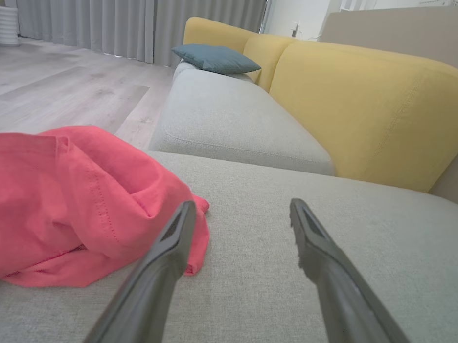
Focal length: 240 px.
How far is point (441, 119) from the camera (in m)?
0.631
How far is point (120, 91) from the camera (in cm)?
192.1
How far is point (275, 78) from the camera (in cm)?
153.1
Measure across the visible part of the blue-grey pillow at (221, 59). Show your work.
Physical size ~ 65.8 cm
Edge pixels: (172, 49), (260, 68)
Size in pixels = sqrt((260 - 172)**2 + (68 - 49)**2) = 90 px
